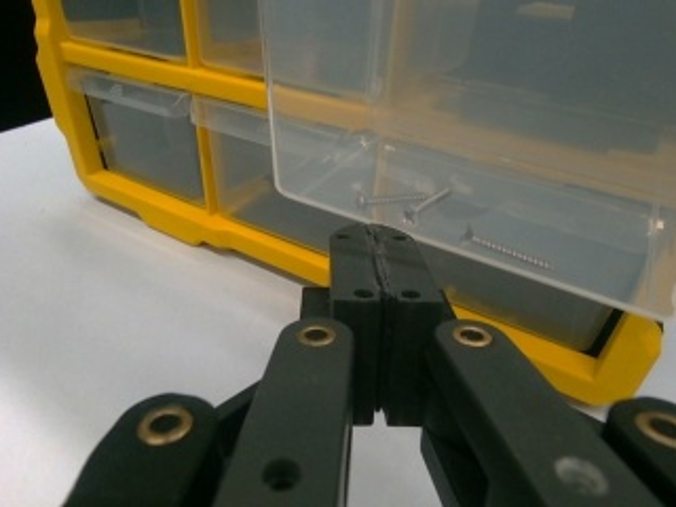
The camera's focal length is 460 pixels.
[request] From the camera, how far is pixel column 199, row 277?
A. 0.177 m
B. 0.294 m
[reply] B. 0.294 m
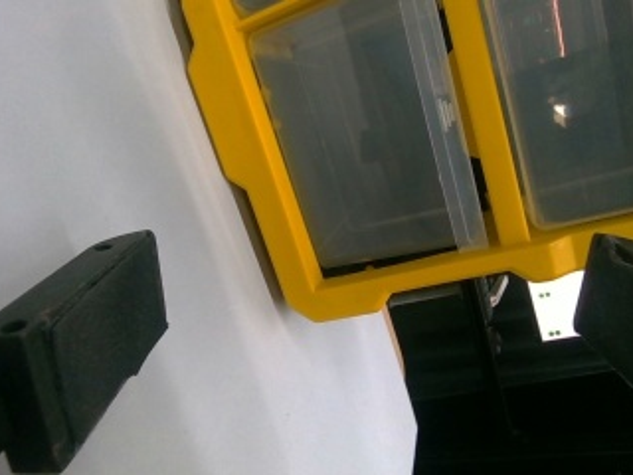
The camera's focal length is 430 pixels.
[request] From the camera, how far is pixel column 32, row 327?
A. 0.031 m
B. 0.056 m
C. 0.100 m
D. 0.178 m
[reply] B. 0.056 m
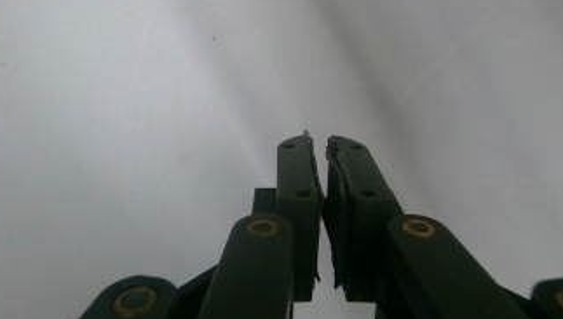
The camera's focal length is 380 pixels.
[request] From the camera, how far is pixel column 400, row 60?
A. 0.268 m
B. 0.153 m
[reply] B. 0.153 m
